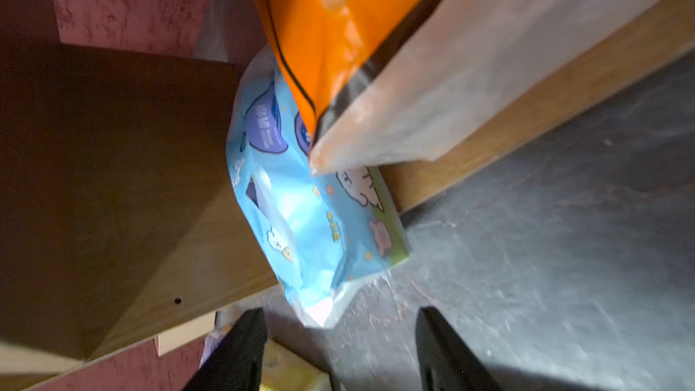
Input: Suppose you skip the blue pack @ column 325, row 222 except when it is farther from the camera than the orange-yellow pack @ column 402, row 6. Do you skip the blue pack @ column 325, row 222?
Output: No
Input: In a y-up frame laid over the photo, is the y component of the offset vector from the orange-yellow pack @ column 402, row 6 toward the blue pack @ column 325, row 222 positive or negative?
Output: Negative
